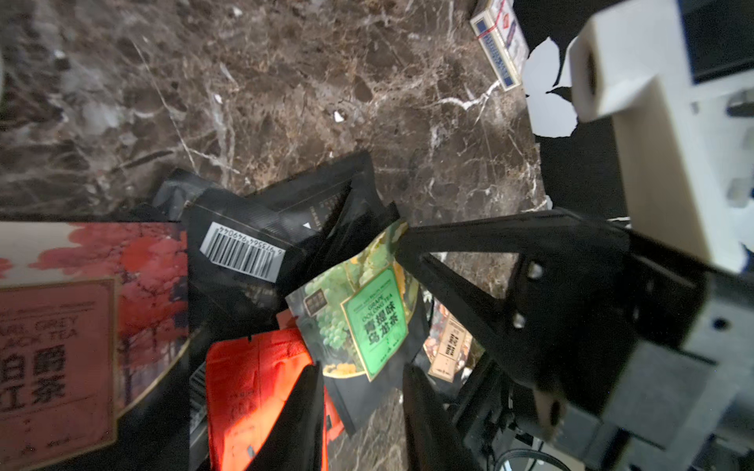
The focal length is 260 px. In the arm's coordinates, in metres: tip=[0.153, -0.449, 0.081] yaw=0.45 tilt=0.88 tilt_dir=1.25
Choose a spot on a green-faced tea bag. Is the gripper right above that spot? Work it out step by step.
Green-faced tea bag: at (368, 310)
Where the gripper would land: (316, 350)
Gap right in the image ≈ 0.025 m
Gap up in the image ≈ 0.016 m
Image right, in the arm's axes = (cos(yaw), sin(yaw)) = (cos(0.45), sin(0.45)) = (0.900, 0.435)
Image up, in the arm's axes = (-sin(yaw), cos(yaw)) = (-0.435, 0.900)
Move = gap right * image right + gap up * image up = 0.025 * (0.900, 0.435) + 0.016 * (-0.435, 0.900) = (0.016, 0.025) m
New position = tip + move = (0.153, -0.449) + (0.016, 0.025) = (0.169, -0.424) m
Distance to move = sqrt(0.016^2 + 0.025^2) = 0.030 m
Lined up (within 0.02 m)? 0.030 >= 0.02, so no
